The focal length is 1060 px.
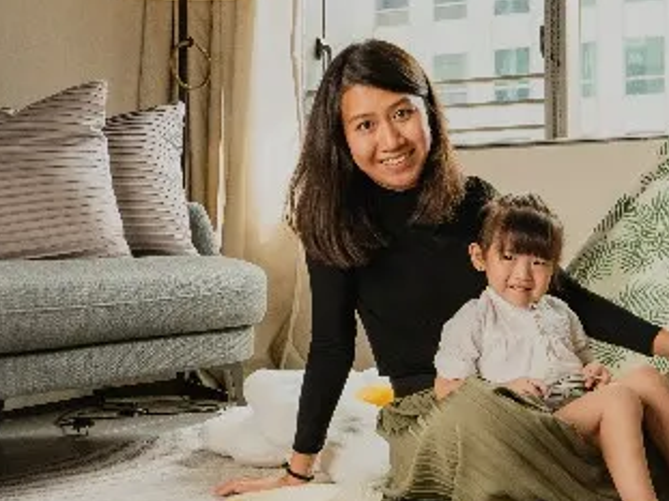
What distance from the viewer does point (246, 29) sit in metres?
3.46

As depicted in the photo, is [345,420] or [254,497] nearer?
[254,497]

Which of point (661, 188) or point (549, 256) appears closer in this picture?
point (549, 256)

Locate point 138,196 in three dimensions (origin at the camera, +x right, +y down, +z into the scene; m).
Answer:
(-0.47, -0.13, 2.68)

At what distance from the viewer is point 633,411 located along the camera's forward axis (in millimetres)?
1413

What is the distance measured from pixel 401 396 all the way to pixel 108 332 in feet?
2.29

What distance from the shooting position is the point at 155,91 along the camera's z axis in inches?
141

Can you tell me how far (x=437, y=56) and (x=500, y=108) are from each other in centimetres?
34

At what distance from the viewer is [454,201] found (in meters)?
1.63

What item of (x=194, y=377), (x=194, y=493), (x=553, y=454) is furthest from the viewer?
(x=194, y=377)

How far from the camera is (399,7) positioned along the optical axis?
12.7 feet

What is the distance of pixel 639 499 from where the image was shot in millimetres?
1376

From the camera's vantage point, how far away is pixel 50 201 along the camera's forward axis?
7.88 feet

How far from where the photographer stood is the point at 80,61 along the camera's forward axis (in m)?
3.38

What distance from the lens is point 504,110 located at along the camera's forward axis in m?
3.57

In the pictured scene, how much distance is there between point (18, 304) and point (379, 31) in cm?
228

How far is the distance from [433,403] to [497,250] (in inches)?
9.6

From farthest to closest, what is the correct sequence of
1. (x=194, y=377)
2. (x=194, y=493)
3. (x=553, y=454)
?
(x=194, y=377) > (x=194, y=493) > (x=553, y=454)

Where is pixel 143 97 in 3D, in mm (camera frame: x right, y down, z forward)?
(-611, -499, 3582)

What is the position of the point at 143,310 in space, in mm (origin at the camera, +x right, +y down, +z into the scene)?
(-377, 121, 2217)

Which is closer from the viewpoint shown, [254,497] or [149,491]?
[254,497]

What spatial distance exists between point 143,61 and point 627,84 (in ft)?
5.22

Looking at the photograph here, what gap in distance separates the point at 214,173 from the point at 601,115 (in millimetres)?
1264
